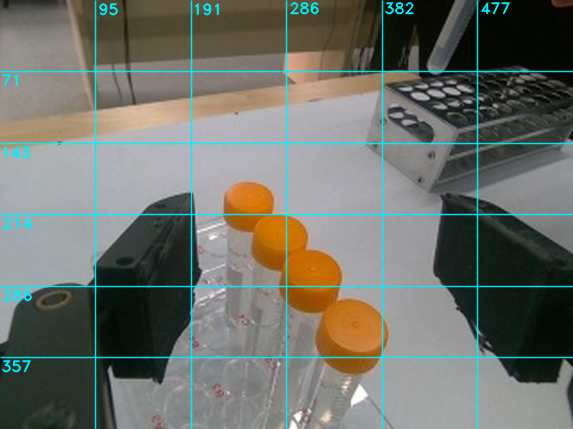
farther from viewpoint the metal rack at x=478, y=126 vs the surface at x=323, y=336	The metal rack at x=478, y=126
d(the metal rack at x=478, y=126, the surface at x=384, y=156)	10.2 centimetres
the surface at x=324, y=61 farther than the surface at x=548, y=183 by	141.5 centimetres
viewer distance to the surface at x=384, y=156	43.5 centimetres
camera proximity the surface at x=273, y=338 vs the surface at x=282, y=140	The surface at x=273, y=338
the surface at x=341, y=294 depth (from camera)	28.3 centimetres
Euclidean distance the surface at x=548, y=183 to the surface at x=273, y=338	40.9 centimetres
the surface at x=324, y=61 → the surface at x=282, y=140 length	156.0 centimetres
